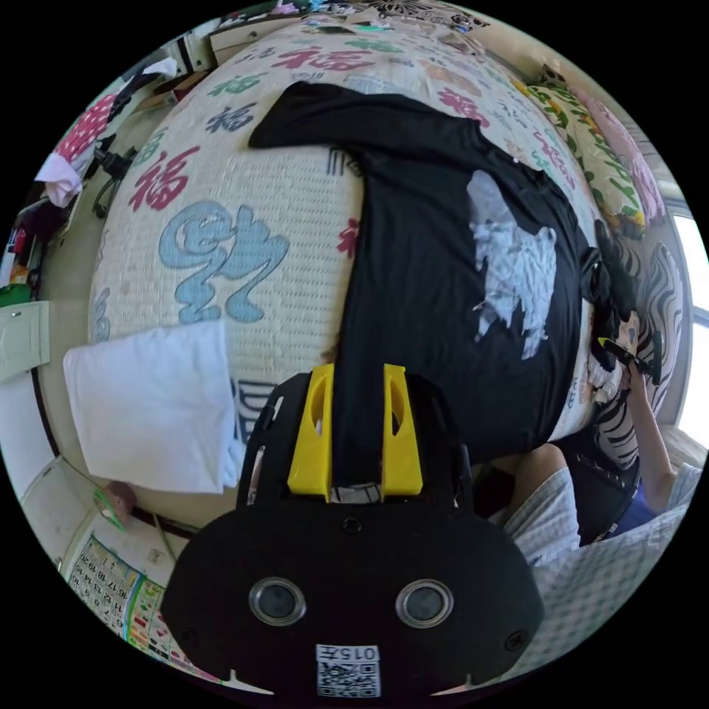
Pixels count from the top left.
From the look of it, point (490, 456) is 0.369m from the camera.
Point (251, 413) sits 0.234m from the camera.
Point (312, 253) appears at a camera distance of 0.223m.
